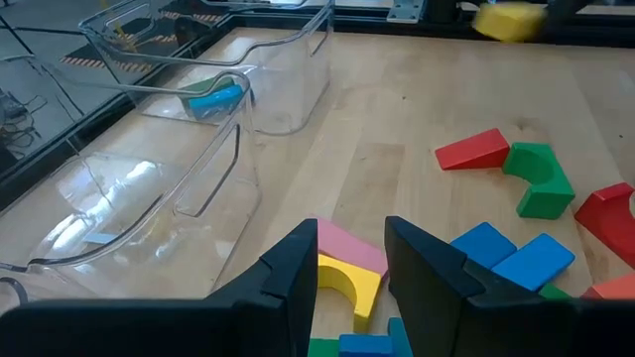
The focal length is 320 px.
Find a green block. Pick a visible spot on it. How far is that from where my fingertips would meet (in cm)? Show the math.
Where the fingertips would meet: pixel (349, 238), depth ~ 11.0 cm
Green block: pixel (532, 164), depth ~ 27.2 cm
Forward = object depth - fingertip depth = 27.2 - 11.0 = 16.2 cm
Right of the fingertips ~ 17.1 cm
Down from the fingertips ~ -3.4 cm
Total distance = sqrt(forward**2 + right**2 + down**2) = sqrt(16.2**2 + 17.1**2 + (-3.4)**2) = 23.8 cm
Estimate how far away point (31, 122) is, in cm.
32.1
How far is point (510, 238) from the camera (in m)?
0.240
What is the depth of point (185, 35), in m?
0.508
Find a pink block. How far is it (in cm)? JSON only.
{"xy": [340, 244], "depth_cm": 22.8}
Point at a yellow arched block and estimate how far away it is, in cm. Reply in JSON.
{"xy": [353, 281], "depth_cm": 19.3}
